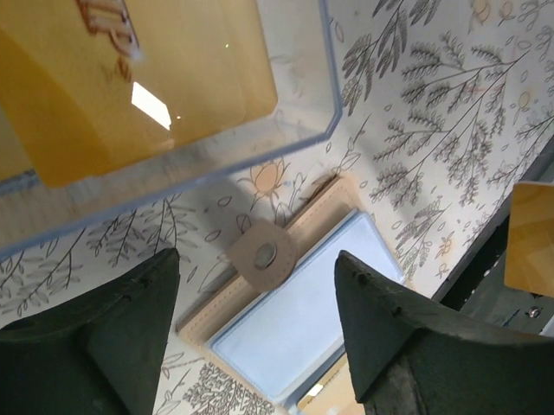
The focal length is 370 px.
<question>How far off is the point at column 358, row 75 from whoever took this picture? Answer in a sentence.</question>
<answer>From the lens, the point at column 358, row 75 is about 16.4 centimeters away.</answer>
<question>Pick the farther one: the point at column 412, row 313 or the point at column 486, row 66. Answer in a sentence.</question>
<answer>Comparing the point at column 486, row 66 and the point at column 412, row 313, the more distant object is the point at column 486, row 66.</answer>
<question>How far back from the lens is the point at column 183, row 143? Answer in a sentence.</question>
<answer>In this image, the depth of the point at column 183, row 143 is roughly 9.6 centimeters.</answer>
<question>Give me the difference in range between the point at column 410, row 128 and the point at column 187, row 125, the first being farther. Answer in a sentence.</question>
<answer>Compared with the point at column 187, row 125, the point at column 410, row 128 is farther from the lens by 9.3 centimeters.</answer>
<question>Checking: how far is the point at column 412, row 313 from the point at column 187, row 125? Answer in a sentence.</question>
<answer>The straight-line distance between the point at column 412, row 313 and the point at column 187, row 125 is 7.1 centimeters.</answer>
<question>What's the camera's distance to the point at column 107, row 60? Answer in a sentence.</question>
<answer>From the lens, the point at column 107, row 60 is about 8.2 centimeters away.</answer>
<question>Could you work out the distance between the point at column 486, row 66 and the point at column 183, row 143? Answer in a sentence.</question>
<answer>The actual distance between the point at column 486, row 66 and the point at column 183, row 143 is close to 17.8 centimeters.</answer>
